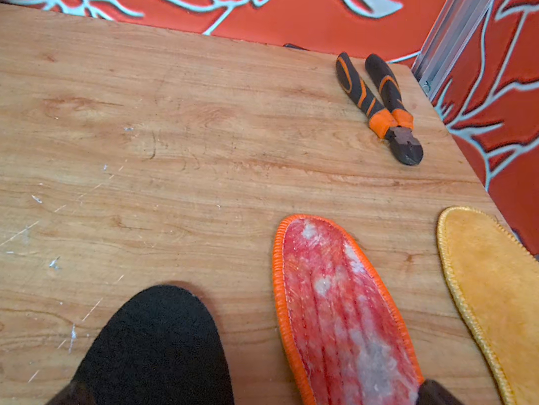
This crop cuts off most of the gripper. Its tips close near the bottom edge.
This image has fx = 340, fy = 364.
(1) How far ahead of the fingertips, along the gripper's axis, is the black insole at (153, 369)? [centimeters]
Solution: approx. 4.9 cm
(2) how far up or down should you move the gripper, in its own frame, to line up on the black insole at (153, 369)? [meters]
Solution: down by 0.049 m
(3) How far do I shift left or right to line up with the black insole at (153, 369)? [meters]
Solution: left by 0.048 m
